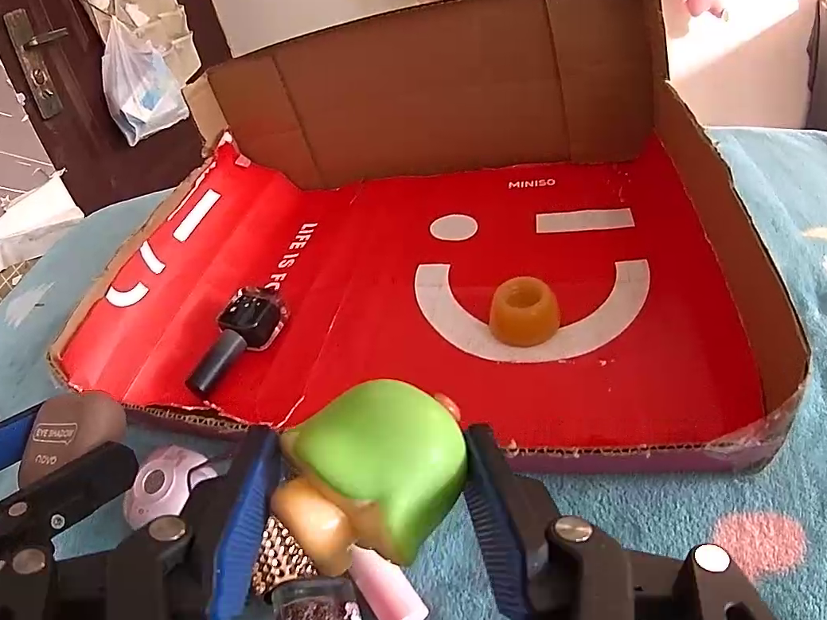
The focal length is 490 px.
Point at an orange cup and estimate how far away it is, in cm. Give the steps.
Location: (524, 310)
Endpoints: (489, 311), (559, 311)
Apparent size = 559 - 489 = 70 px
Actual size ≈ 3.4 cm
Distance = focal length × actual size / apparent size = 490 × 3.4 / 70 = 23.8 cm
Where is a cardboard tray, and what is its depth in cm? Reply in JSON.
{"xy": [446, 79], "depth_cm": 32.4}
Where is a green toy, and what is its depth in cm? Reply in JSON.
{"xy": [391, 462], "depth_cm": 9.5}
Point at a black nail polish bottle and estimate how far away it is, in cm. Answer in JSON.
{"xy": [239, 334], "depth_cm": 27.9}
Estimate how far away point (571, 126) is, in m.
0.318
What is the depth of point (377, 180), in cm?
40.1
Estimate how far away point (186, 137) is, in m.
1.213
